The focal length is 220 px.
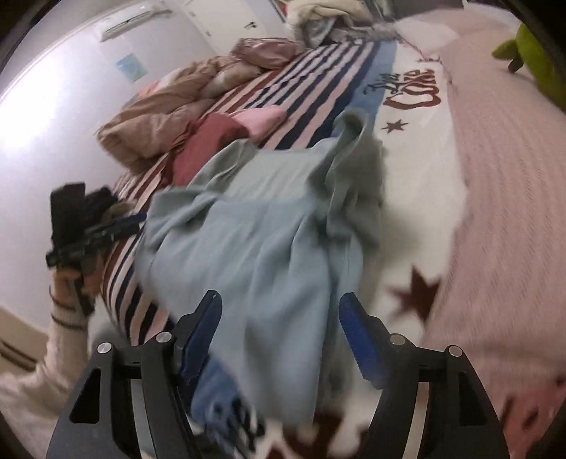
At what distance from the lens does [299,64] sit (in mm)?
685

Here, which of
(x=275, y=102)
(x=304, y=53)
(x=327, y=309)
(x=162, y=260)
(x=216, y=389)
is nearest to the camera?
(x=327, y=309)

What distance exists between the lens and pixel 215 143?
13.30 inches

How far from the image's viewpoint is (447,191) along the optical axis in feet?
0.526

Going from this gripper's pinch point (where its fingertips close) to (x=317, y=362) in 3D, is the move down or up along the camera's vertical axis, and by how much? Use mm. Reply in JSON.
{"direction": "down", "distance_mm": 43}

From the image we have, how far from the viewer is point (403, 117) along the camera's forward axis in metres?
0.245

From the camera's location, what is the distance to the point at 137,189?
632mm

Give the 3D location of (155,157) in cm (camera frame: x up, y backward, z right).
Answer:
(33.3, -72.8, -49.3)

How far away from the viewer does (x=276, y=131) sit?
38.4cm

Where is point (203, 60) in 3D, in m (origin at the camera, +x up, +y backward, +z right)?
(1.048, -0.883, -0.437)

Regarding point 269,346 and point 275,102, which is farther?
point 275,102

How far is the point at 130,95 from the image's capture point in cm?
165.0

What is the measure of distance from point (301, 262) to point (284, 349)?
0.213 feet

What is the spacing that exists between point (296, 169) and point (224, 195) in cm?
10.7

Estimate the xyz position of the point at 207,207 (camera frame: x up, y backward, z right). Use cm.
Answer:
(4.3, -27.4, -9.4)

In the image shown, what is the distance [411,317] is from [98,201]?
69.6 cm

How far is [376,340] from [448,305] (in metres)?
0.080

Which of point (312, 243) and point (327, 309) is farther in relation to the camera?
point (312, 243)

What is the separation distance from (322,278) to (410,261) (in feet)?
0.249

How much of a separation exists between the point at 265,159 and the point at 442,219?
10.20 inches

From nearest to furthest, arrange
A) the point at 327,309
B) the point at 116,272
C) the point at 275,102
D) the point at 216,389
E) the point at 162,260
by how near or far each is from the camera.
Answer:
1. the point at 327,309
2. the point at 216,389
3. the point at 162,260
4. the point at 116,272
5. the point at 275,102

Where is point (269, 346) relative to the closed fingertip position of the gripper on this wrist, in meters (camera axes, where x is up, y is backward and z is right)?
(-0.040, -0.015, -0.008)

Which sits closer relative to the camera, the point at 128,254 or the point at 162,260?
the point at 162,260

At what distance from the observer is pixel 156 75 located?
5.923ft

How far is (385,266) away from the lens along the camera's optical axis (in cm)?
16.1

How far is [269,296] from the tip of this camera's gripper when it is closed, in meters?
0.034

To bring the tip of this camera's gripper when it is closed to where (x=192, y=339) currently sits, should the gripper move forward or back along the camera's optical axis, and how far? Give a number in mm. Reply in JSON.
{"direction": "back", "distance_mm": 56}
